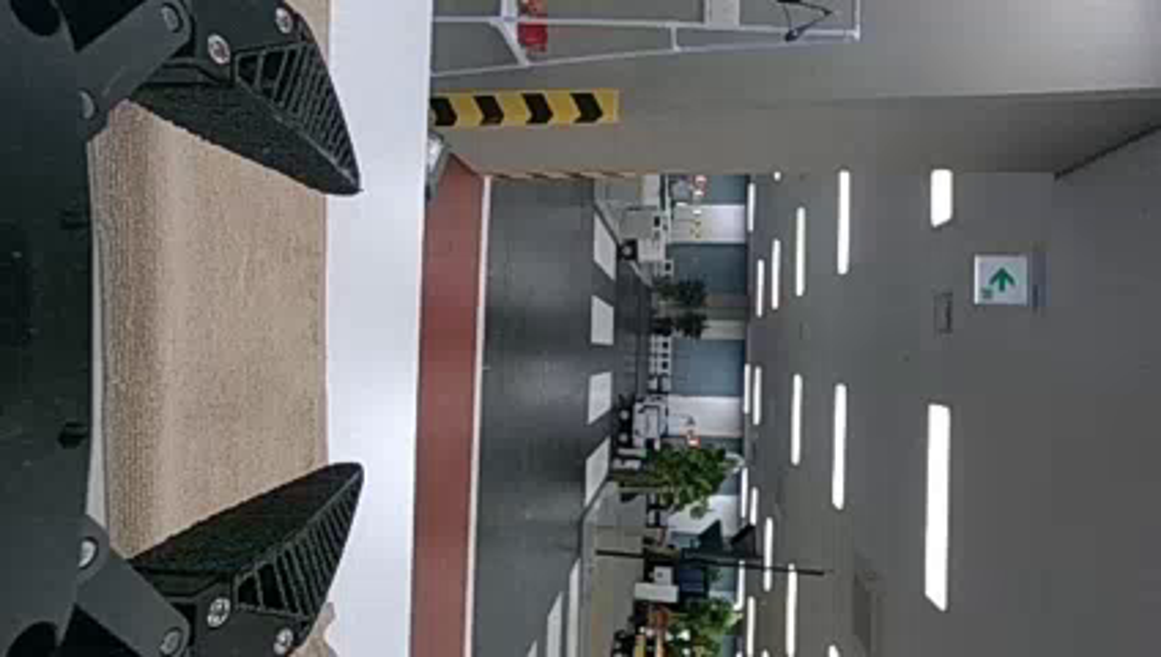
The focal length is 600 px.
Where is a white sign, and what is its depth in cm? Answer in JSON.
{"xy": [1000, 269], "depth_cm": 274.4}
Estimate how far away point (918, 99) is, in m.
2.00
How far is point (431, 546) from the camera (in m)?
2.74
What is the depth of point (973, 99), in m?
1.97
